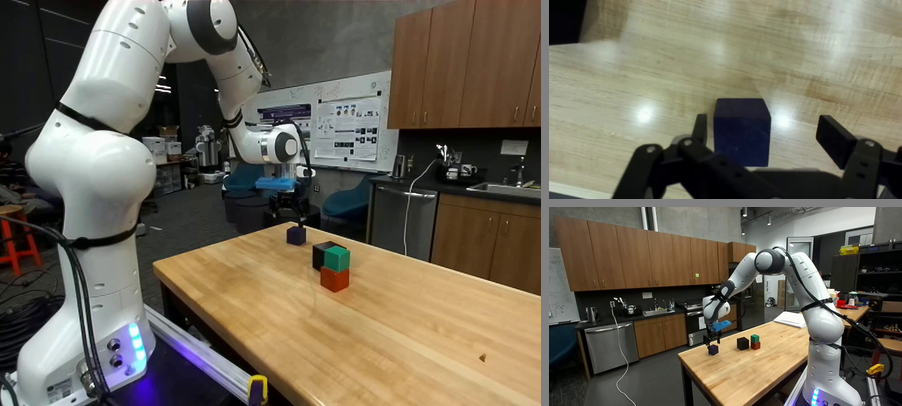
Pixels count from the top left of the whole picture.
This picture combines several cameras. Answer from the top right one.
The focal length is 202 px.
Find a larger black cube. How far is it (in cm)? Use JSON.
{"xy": [564, 22], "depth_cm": 17.9}
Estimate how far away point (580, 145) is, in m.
0.246
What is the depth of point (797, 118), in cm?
22.5
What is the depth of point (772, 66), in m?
0.208
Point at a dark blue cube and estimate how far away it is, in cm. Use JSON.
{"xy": [742, 138], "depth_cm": 17.4}
